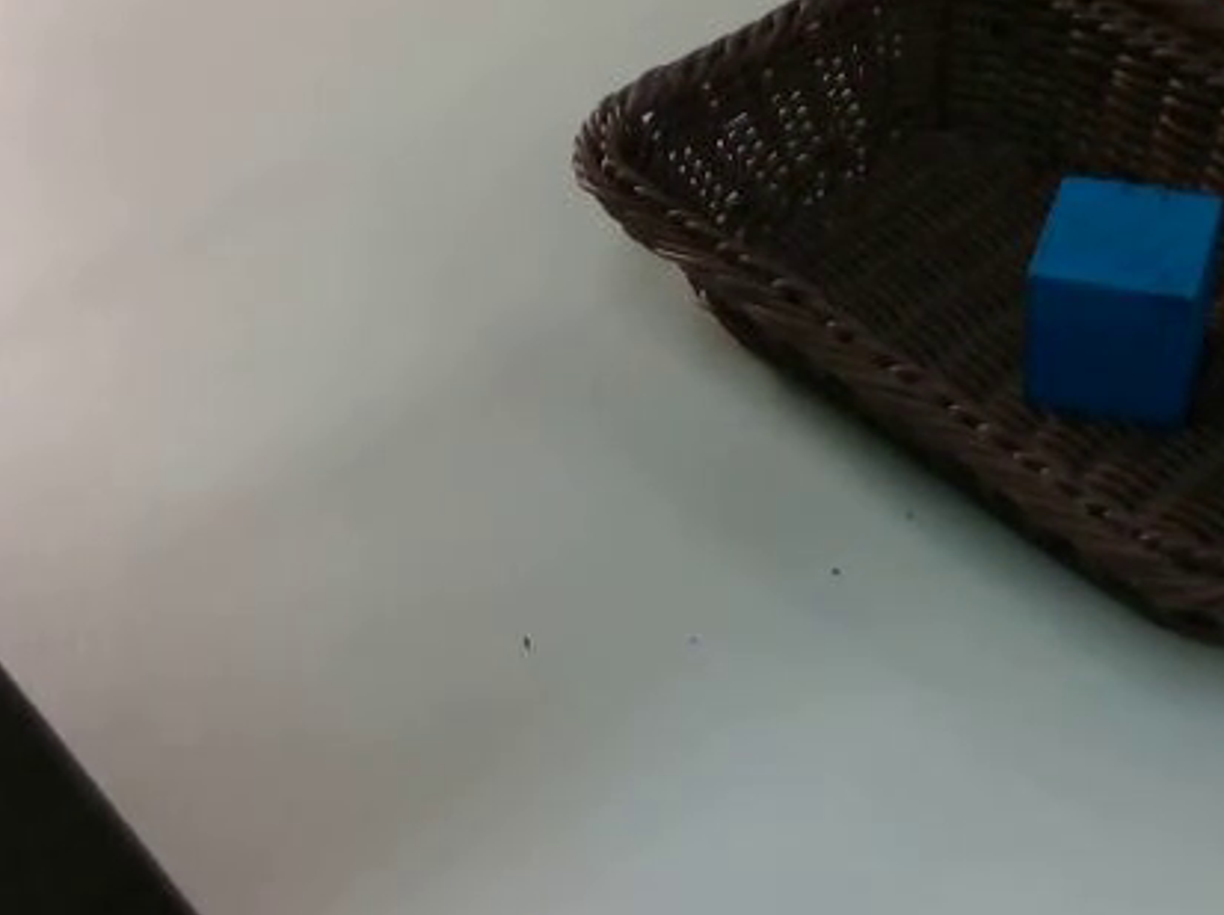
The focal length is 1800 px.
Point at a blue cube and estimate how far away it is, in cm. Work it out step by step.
Position in the image: (1124, 253)
Endpoints: (1102, 415), (1135, 183)
Span in pixels = sqrt((1135 - 1102)^2 + (415 - 183)^2) = 234 px
Actual span: about 6.9 cm
Distance from the camera = focal length * actual span / span in pixels = 1800 * 6.9 / 234 = 53.1 cm
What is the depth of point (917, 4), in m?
0.634
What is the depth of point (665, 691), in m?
0.503
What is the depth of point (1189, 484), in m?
0.530
